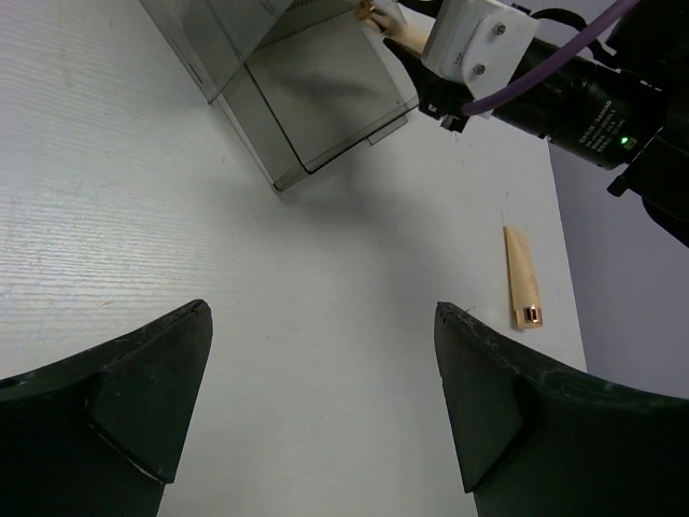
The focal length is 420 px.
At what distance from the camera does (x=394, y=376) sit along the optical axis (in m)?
0.420

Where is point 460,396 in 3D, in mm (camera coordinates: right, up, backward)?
(34, -37, -116)

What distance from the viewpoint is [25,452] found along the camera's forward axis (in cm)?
6.2

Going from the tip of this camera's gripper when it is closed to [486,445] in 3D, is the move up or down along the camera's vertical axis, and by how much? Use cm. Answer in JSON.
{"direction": "down", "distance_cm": 2.5}

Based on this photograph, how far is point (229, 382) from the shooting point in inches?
12.58

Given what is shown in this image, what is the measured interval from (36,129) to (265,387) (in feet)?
0.791

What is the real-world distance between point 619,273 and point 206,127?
686 mm

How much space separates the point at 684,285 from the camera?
627 mm

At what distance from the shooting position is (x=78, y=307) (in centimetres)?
26.9

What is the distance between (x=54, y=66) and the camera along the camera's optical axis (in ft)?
0.942

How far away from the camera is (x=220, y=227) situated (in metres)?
0.339

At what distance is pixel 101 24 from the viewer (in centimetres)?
31.2

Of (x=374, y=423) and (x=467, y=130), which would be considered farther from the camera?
(x=467, y=130)

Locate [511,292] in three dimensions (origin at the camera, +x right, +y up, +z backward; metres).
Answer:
(0.237, -0.040, -0.568)

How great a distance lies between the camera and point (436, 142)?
540 mm

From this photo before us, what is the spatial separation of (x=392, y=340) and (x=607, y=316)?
1.588ft

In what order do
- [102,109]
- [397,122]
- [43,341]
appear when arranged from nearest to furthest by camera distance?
[43,341] < [102,109] < [397,122]

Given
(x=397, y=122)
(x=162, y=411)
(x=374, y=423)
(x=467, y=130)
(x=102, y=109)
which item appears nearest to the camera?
(x=162, y=411)

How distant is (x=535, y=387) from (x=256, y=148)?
1.097 feet

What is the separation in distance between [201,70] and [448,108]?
195 mm

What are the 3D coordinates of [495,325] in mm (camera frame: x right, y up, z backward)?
(205, -81, -542)

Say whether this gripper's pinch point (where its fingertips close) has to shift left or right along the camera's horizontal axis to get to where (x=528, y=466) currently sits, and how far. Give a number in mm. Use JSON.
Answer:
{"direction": "right", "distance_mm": 40}

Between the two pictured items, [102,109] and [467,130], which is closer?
[102,109]

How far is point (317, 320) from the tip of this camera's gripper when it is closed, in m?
0.231

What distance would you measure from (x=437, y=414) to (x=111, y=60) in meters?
0.436

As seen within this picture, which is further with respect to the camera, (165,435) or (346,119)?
(346,119)

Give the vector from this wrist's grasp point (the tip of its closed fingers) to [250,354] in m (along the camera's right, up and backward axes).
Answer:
(-0.063, -0.056, -0.184)
